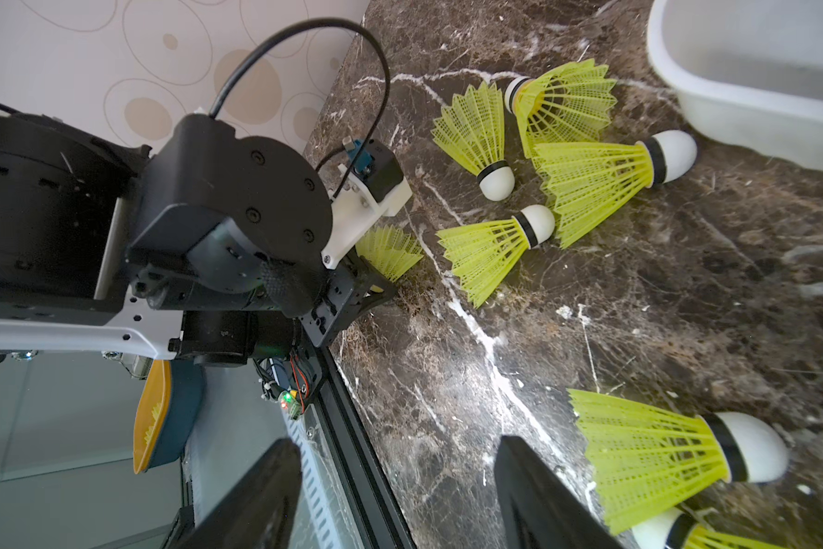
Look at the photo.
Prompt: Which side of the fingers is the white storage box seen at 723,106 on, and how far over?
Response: right 13.7 cm

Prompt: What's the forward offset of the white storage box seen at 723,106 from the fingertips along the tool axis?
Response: 8.6 cm

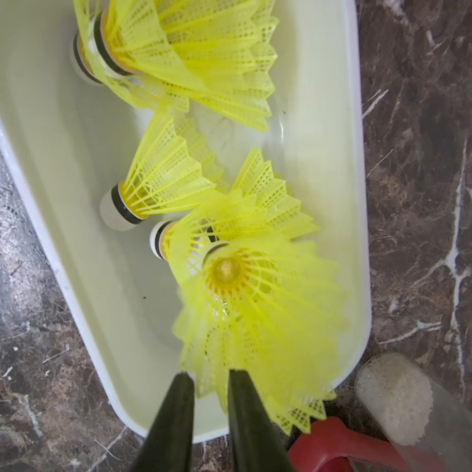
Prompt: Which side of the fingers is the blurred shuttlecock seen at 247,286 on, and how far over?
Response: right 1.9 cm

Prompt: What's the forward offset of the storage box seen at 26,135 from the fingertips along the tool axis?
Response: 6.3 cm

